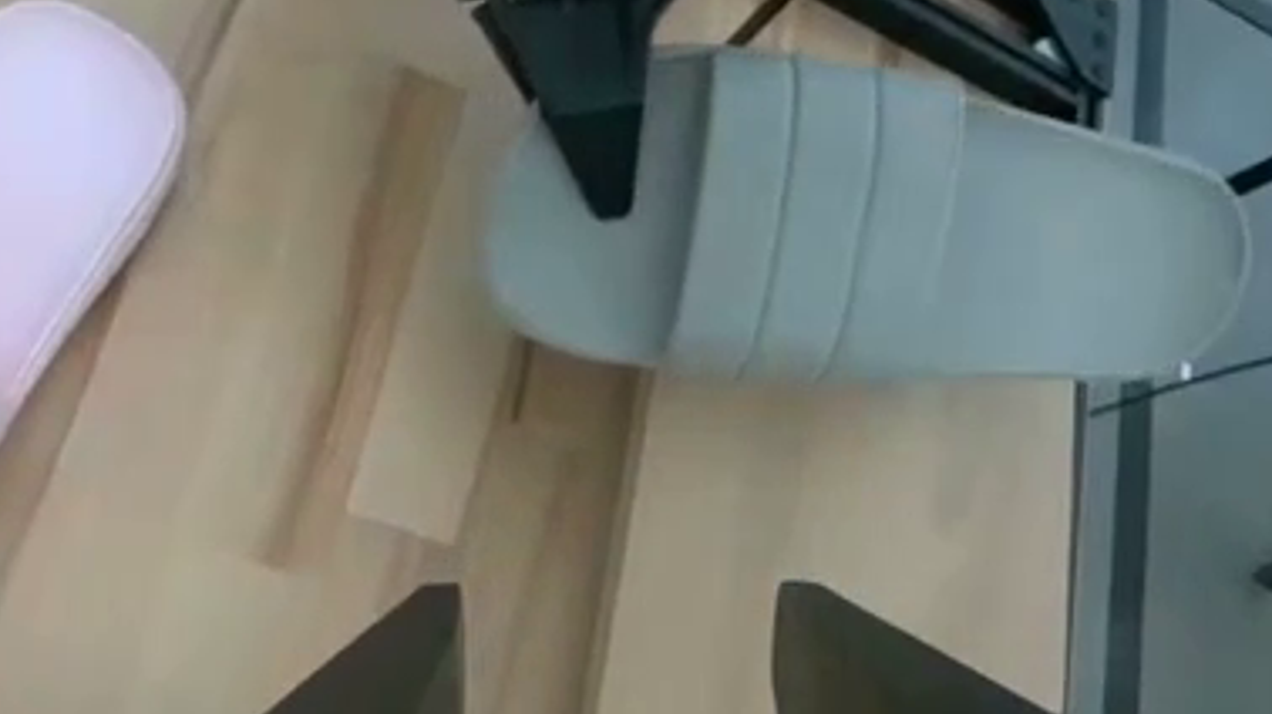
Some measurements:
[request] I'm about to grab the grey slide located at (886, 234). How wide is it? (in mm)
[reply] The span of the grey slide located at (886, 234) from edge to edge is 93 millimeters.
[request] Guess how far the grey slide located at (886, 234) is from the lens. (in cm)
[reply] The estimated depth of the grey slide located at (886, 234) from the camera is 32.3 centimeters.
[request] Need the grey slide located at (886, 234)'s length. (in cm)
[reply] At its longest, the grey slide located at (886, 234) measures roughly 25.2 centimeters.
